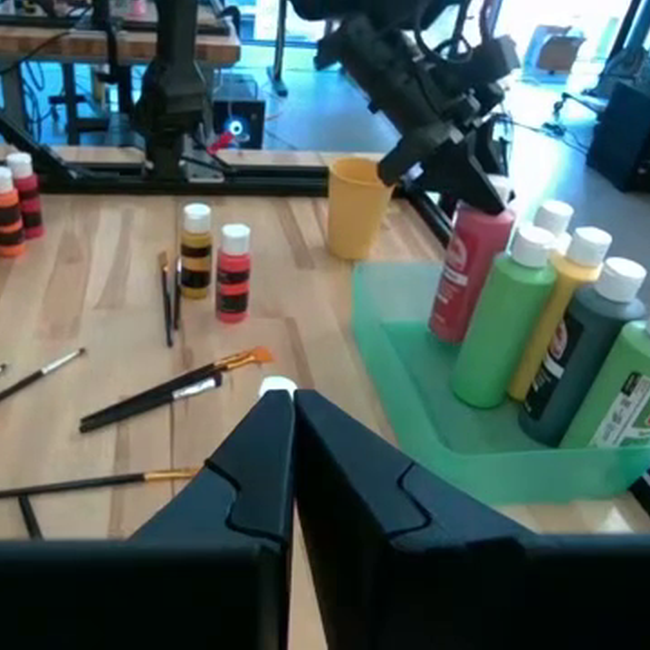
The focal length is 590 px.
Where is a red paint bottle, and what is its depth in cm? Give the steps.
Position in the image: (232, 299)
Edge pixels: (232, 225), (232, 323)
Apparent span = 323 - 225 = 98 px
Actual span ≈ 10.0 cm
Distance from the camera = focal length · actual span / apparent span = 590 · 10.0 / 98 = 60.2 cm
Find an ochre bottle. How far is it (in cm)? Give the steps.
Position in the image: (196, 216)
Edge pixels: (195, 203), (195, 297)
Apparent span = 297 - 203 = 94 px
Actual span ≈ 10.0 cm
Distance from the camera = focal length · actual span / apparent span = 590 · 10.0 / 94 = 62.8 cm
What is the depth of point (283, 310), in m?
0.624
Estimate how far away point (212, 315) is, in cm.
60.7
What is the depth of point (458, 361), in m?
0.519
